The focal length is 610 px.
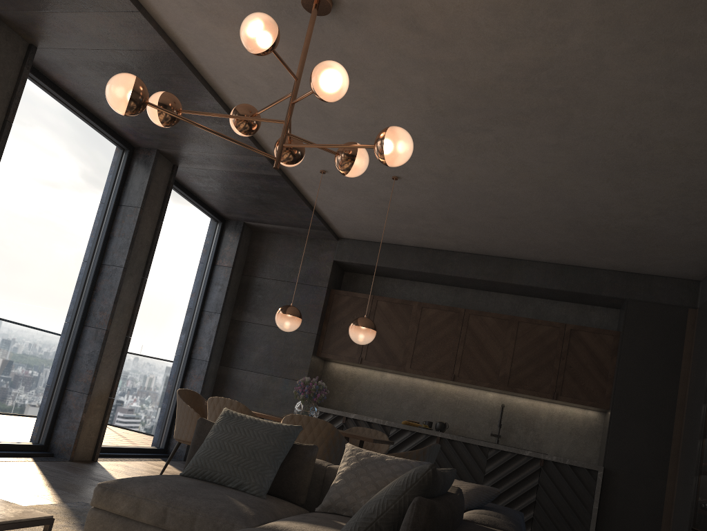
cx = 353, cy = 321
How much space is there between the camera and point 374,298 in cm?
749

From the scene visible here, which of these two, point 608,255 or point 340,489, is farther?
point 608,255

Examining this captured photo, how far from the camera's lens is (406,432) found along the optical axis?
22.4 ft

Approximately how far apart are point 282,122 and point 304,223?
3.99 meters

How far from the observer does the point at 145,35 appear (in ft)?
13.1

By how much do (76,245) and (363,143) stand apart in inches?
108

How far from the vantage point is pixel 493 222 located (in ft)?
19.9

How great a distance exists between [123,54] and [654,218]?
14.4ft

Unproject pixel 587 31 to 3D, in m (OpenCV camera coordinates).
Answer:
(1.21, -1.50, 3.15)

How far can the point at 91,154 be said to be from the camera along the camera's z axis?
5.49 metres

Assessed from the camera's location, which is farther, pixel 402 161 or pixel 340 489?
pixel 340 489

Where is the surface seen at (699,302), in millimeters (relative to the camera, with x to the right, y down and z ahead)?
(3610, -198, 6369)

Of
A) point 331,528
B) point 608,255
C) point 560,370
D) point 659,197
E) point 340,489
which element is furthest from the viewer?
point 560,370

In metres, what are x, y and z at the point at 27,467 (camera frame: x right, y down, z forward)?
(-2.51, 1.12, 4.69)

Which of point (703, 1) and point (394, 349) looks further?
point (394, 349)

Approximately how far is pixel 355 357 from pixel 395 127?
185 inches

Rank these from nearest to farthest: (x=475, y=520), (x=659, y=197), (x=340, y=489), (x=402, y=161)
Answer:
1. (x=475, y=520)
2. (x=402, y=161)
3. (x=340, y=489)
4. (x=659, y=197)

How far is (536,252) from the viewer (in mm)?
6621

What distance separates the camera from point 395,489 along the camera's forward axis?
6.32 feet

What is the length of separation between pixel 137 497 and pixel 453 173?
3599 millimetres

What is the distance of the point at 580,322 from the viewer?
711cm

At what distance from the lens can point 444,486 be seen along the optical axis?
2120mm

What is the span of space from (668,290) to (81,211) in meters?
5.91
